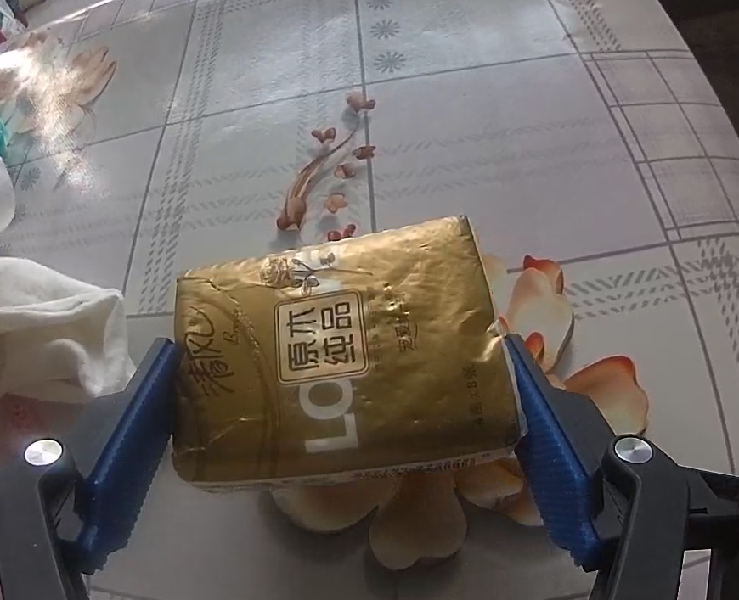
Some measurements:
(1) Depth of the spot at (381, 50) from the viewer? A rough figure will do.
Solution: 225 mm
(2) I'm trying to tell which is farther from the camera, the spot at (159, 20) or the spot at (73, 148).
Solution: the spot at (159, 20)
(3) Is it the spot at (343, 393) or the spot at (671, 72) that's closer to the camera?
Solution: the spot at (343, 393)
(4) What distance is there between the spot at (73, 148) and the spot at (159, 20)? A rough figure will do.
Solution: 106 mm
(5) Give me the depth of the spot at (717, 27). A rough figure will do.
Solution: 825 mm
